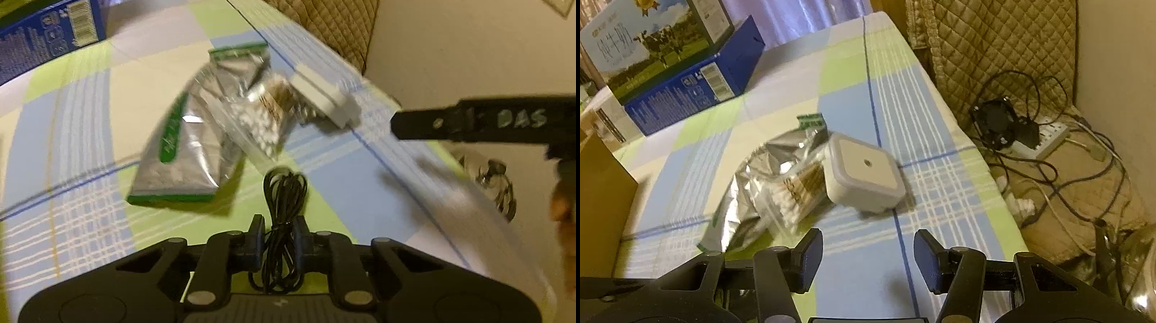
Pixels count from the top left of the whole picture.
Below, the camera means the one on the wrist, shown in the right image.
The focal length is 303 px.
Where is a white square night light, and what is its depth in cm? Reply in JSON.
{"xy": [865, 179], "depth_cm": 23.5}
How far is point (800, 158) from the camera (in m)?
0.30
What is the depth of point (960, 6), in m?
0.54
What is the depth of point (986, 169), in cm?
26.7
